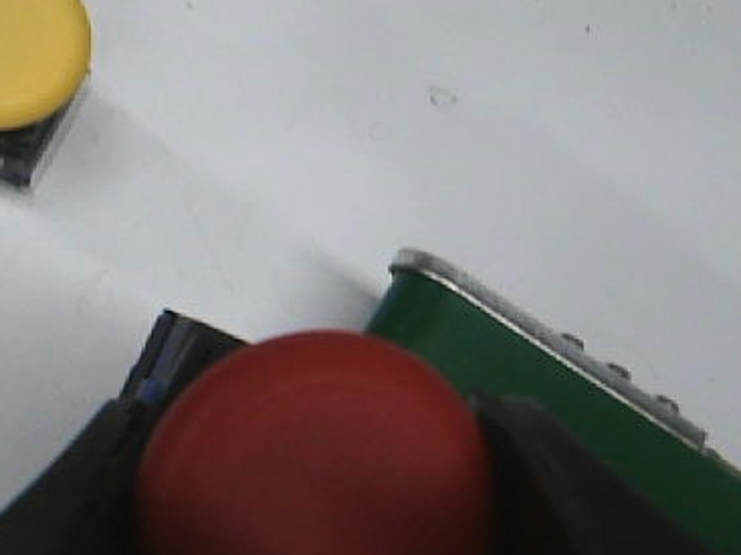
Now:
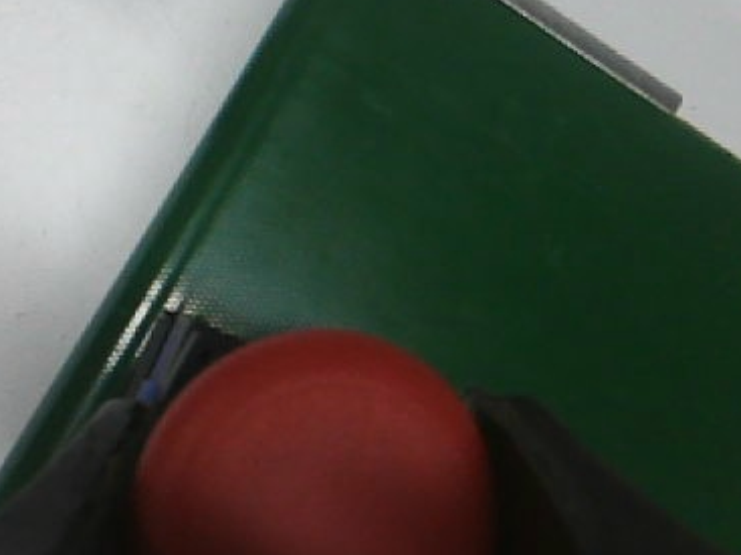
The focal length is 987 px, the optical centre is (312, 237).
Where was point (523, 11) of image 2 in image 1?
[566, 359]
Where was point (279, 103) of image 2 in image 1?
hidden
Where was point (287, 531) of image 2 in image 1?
moved
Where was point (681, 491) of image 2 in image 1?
out of view
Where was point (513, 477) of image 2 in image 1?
on the gripper
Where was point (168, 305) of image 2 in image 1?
out of view
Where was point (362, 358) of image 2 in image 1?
on the gripper
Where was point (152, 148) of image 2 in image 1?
hidden
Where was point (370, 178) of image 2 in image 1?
hidden
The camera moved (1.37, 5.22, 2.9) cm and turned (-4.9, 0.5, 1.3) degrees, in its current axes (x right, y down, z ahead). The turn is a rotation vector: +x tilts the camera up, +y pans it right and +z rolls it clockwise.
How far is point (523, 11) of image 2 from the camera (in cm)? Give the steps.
Match in image 1: (566, 359)
Lens distortion: small
Corrected for the turn = (566, 359) rotated by (4.9, -0.5, -1.3) degrees = (557, 268)
Shift in y = 268 − 11 = 257 px
Pixels from centre = 268 − 237 = 31 px
Depth = (focal length × move down − pixels from centre × move ahead) / shift = (987 × 5.22 − 31 × 2.9) / 257 = (5152.14 − 89.9) / 257 = 5062.24 / 257 = 19.7 cm
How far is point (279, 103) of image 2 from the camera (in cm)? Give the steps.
Match in image 1: hidden, so can't triangulate
Depth by eye ≈ 18.6 cm
